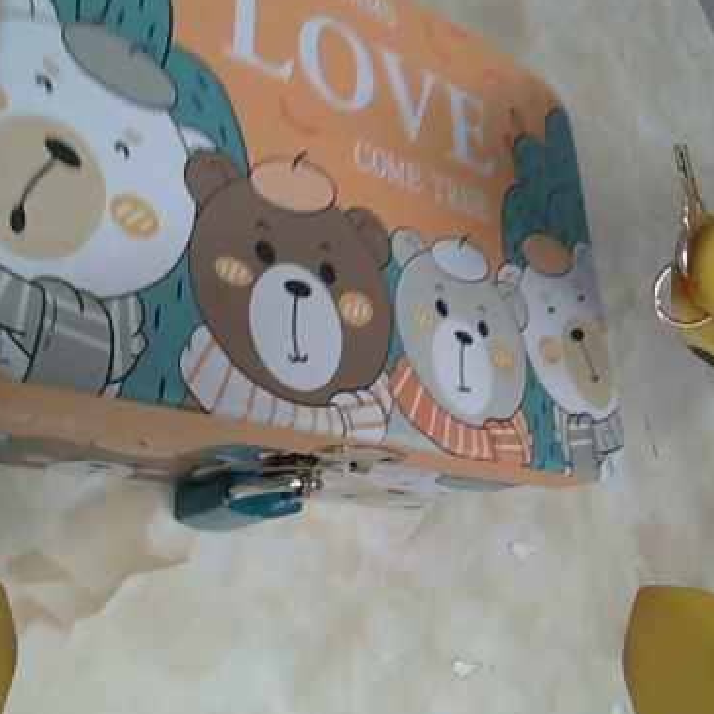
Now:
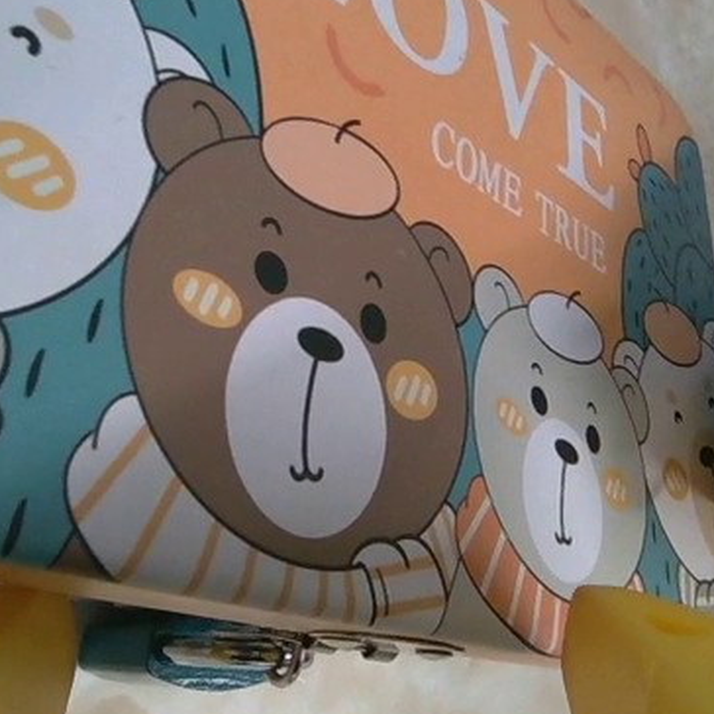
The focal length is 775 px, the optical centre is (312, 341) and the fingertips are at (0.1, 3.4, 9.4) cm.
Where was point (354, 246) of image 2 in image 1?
[311, 229]
